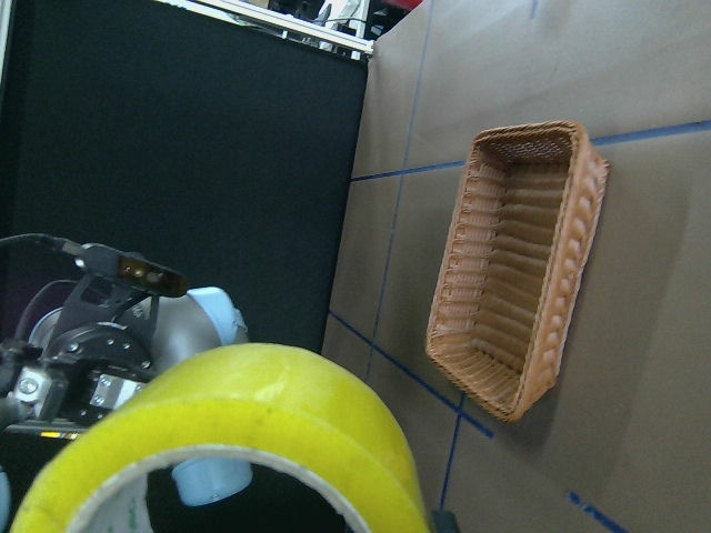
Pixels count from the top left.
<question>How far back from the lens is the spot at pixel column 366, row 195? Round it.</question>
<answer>1.37 m</answer>
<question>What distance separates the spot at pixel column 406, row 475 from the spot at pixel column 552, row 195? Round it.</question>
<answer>0.60 m</answer>
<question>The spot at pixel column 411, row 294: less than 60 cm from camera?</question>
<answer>No</answer>
